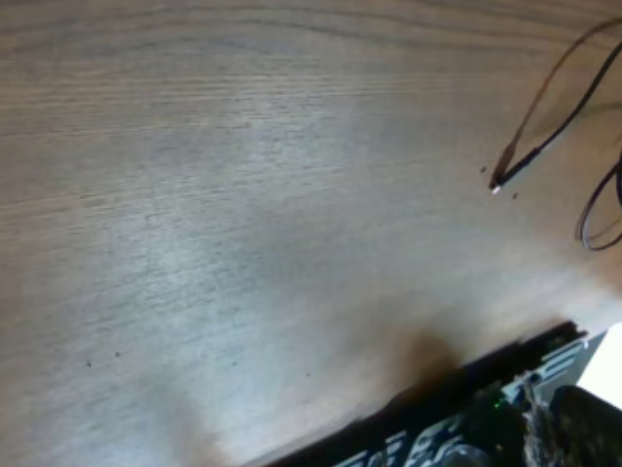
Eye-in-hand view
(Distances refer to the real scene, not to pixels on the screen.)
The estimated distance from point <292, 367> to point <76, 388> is 0.15 meters.
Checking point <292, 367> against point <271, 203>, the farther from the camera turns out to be point <292, 367>.
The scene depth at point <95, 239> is 0.25 meters.
